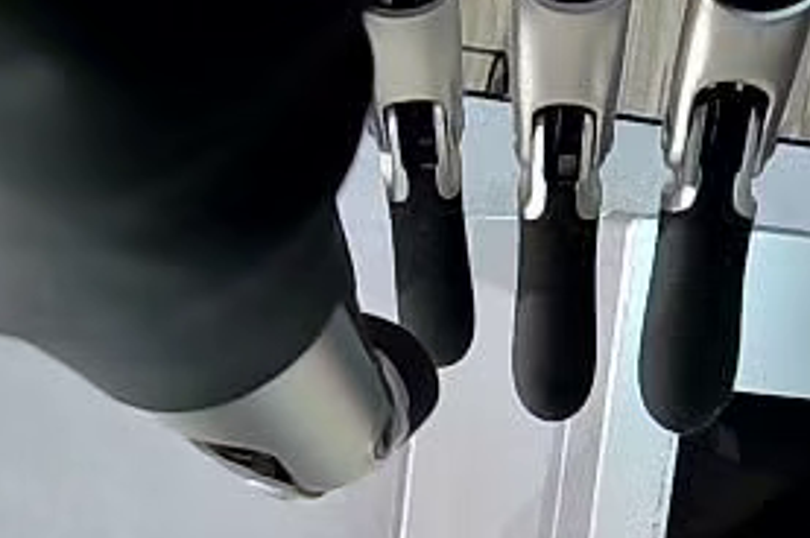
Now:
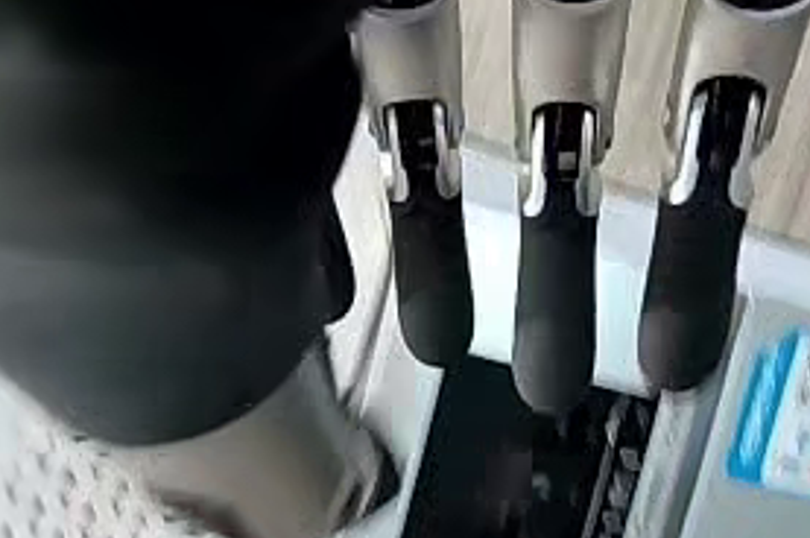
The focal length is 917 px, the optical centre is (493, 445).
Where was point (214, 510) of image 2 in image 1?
on the gripper
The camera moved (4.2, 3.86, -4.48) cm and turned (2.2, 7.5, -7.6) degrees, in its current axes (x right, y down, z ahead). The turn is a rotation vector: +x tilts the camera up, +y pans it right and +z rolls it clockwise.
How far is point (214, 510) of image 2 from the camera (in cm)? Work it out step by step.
Same point in image 1: it moves with the camera, so can't triangulate
Depth by eye ≈ 9.7 cm
